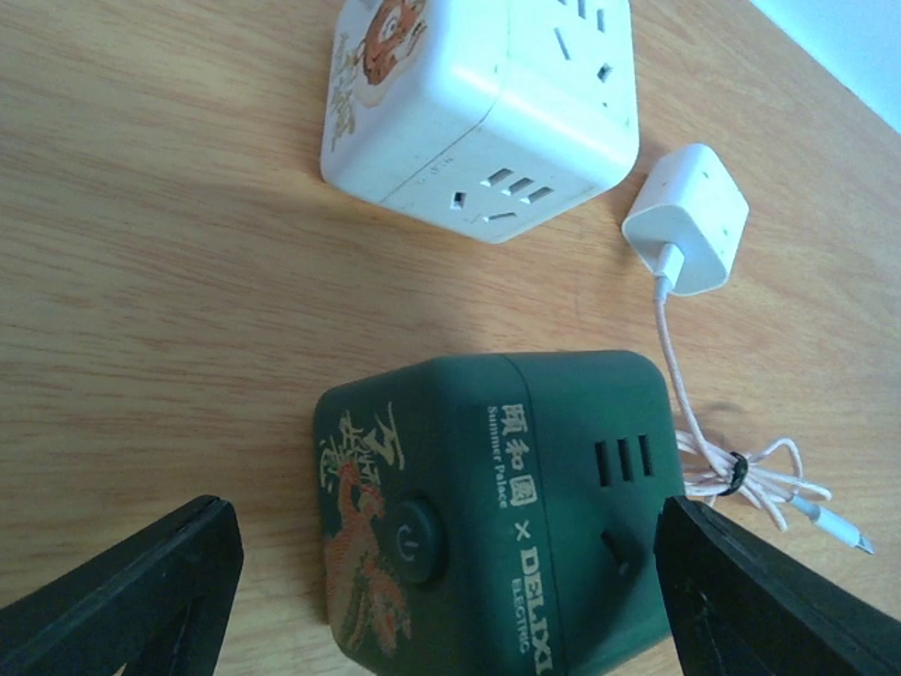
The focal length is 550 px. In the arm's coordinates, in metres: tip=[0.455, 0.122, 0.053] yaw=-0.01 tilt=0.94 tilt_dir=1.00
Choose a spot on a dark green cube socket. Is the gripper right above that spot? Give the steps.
Dark green cube socket: at (492, 507)
Spot straight below the gripper: (449, 529)
Error right in the picture ~ -0.005 m (as if seen from straight overhead; perspective puts the point's pixel right of the landing spot)
Error up in the picture ~ 0.004 m
Picture right, in the arm's axes = (cos(yaw), sin(yaw)) = (cos(-0.01), sin(-0.01)) = (1.000, -0.010)
Picture up, in the arm's axes = (-sin(yaw), cos(yaw)) = (0.010, 1.000)
Move = error right * picture right + error up * picture up = -0.005 * (1.000, -0.010) + 0.004 * (0.010, 1.000) = (-0.005, 0.004) m
Goal = tip + move = (0.455, 0.122) + (-0.005, 0.004) = (0.450, 0.126) m
Length of the move = sqrt((-0.005)**2 + 0.004**2) = 0.006 m
Lined up (within 0.02 m)? 0.006 < 0.02, so yes
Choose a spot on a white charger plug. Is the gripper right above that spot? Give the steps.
White charger plug: at (687, 218)
Spot straight below the gripper: (449, 529)
Error right in the picture ~ 0.110 m
Error up in the picture ~ 0.101 m
Picture right, in the arm's axes = (cos(yaw), sin(yaw)) = (cos(-0.01), sin(-0.01)) = (1.000, -0.010)
Picture up, in the arm's axes = (-sin(yaw), cos(yaw)) = (0.010, 1.000)
Move = error right * picture right + error up * picture up = 0.110 * (1.000, -0.010) + 0.101 * (0.010, 1.000) = (0.111, 0.100) m
Goal = tip + move = (0.455, 0.122) + (0.111, 0.100) = (0.566, 0.222) m
Length of the move = sqrt(0.111**2 + 0.100**2) = 0.149 m
Lined up (within 0.02 m)? 0.149 >= 0.02, so no
